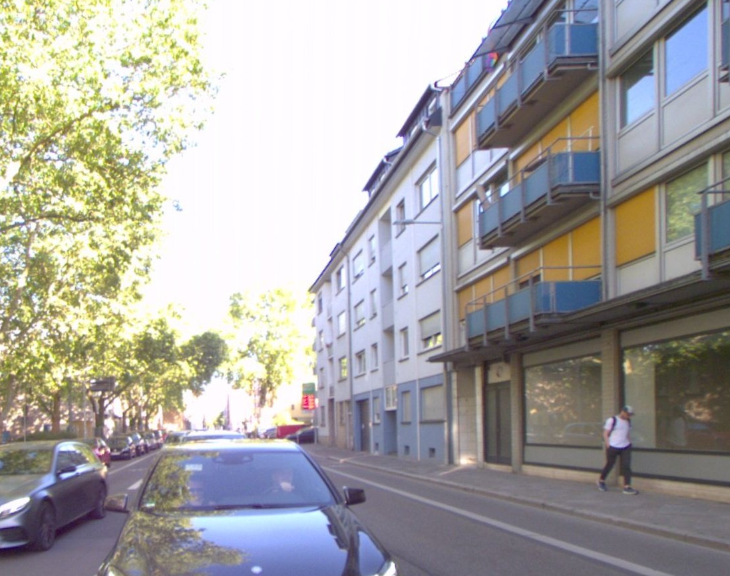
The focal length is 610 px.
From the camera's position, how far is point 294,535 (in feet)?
12.6

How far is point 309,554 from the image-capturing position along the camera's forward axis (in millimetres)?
3448

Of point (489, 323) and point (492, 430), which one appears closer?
point (489, 323)

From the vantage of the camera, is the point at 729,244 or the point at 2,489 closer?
the point at 2,489

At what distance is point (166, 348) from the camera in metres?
40.4

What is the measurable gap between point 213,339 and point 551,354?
37.5 meters

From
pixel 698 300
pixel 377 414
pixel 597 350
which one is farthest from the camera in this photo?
pixel 377 414

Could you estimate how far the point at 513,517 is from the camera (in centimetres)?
1164

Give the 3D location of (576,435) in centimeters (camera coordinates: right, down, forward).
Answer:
(562, 420, 1845)

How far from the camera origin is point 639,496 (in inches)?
519

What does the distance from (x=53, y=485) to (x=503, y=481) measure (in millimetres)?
12387

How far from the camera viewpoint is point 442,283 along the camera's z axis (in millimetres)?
24186

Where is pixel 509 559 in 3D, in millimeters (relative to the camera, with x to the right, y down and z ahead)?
(1808, 3426, 7883)

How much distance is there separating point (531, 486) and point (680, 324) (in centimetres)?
497

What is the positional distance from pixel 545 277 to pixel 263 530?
14854 millimetres

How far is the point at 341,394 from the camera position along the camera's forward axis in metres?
40.3

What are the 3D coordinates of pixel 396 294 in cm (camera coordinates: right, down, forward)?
(111, 39, 2967)

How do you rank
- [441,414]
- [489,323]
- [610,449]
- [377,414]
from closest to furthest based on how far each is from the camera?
[610,449], [489,323], [441,414], [377,414]

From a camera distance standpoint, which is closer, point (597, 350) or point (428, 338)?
point (597, 350)

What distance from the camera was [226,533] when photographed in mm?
3899

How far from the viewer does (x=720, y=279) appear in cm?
1057

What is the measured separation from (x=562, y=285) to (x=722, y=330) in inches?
191

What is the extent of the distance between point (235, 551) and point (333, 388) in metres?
40.2
